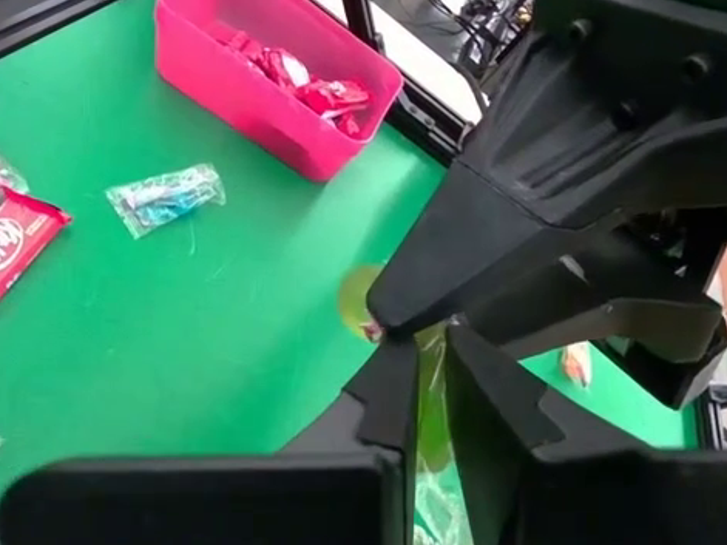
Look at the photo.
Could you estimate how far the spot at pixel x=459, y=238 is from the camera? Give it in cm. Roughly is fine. 10 centimetres
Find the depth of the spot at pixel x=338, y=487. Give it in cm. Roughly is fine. 3 centimetres
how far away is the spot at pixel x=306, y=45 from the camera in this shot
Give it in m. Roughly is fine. 0.49 metres
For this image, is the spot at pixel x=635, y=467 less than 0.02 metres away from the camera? no
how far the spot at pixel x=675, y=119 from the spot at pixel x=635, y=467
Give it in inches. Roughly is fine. 3 inches
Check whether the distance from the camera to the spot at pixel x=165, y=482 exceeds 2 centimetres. yes
